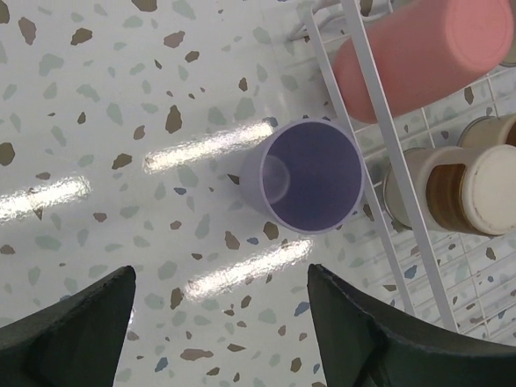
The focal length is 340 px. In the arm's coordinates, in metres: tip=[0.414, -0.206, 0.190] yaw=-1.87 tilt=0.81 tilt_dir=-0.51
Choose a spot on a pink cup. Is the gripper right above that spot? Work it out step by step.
Pink cup: at (435, 46)
Where the gripper would land: (188, 230)
Error right in the picture ≈ 0.133 m
Error up in the picture ≈ 0.122 m
Picture right, in the arm's axes = (cos(yaw), sin(yaw)) = (cos(-1.87), sin(-1.87)) = (-0.295, -0.956)
Picture up, in the arm's axes = (-sin(yaw), cos(yaw)) = (0.956, -0.295)
Move = error right × picture right + error up × picture up = 0.133 × (-0.295, -0.956) + 0.122 × (0.956, -0.295) = (0.077, -0.163) m
Target = tip + move = (0.414, -0.206) + (0.077, -0.163) = (0.491, -0.369) m
Length of the move = √(0.077² + (-0.163)²) = 0.180 m
Lined up (within 0.02 m)? 0.180 ≥ 0.02, so no
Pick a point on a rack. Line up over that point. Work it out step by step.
Rack: at (488, 303)
Where the gripper would land: (188, 230)
Error right in the picture ≈ 0.363 m
Error up in the picture ≈ -0.096 m
Picture right, in the arm's axes = (cos(yaw), sin(yaw)) = (cos(-1.87), sin(-1.87)) = (-0.295, -0.956)
Picture up, in the arm's axes = (-sin(yaw), cos(yaw)) = (0.956, -0.295)
Move = error right × picture right + error up × picture up = 0.363 × (-0.295, -0.956) + (-0.096) × (0.956, -0.295) = (-0.199, -0.319) m
Target = tip + move = (0.414, -0.206) + (-0.199, -0.319) = (0.215, -0.525) m
Length of the move = √((-0.199)² + (-0.319)²) = 0.376 m
Lined up already (within 0.02 m)? 0.376 ≥ 0.02, so no
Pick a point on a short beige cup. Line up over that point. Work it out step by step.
Short beige cup: at (465, 186)
Where the gripper would land: (188, 230)
Error right in the picture ≈ 0.177 m
Error up in the picture ≈ 0.039 m
Picture right, in the arm's axes = (cos(yaw), sin(yaw)) = (cos(-1.87), sin(-1.87)) = (-0.295, -0.956)
Picture up, in the arm's axes = (-sin(yaw), cos(yaw)) = (0.956, -0.295)
Move = error right × picture right + error up × picture up = 0.177 × (-0.295, -0.956) + 0.039 × (0.956, -0.295) = (-0.015, -0.181) m
Target = tip + move = (0.414, -0.206) + (-0.015, -0.181) = (0.399, -0.387) m
Length of the move = √((-0.015)² + (-0.181)²) = 0.182 m
Lined up already (within 0.02 m)? 0.182 ≥ 0.02, so no
